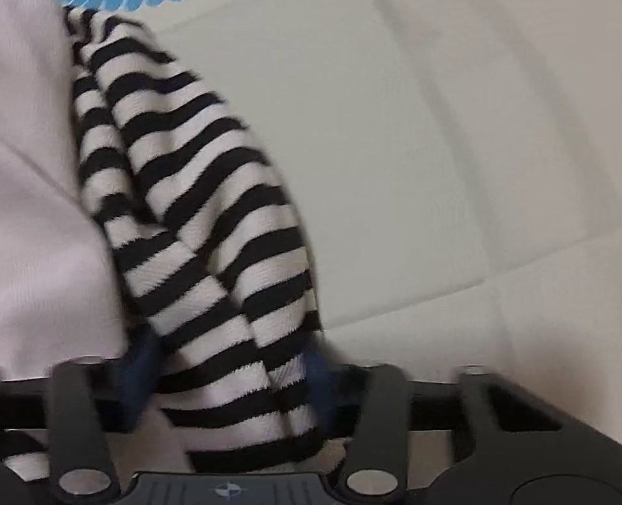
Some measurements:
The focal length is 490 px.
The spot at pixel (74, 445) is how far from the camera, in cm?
6.1
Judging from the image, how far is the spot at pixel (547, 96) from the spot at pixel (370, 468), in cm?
19.4
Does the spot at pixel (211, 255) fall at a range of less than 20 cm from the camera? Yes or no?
yes
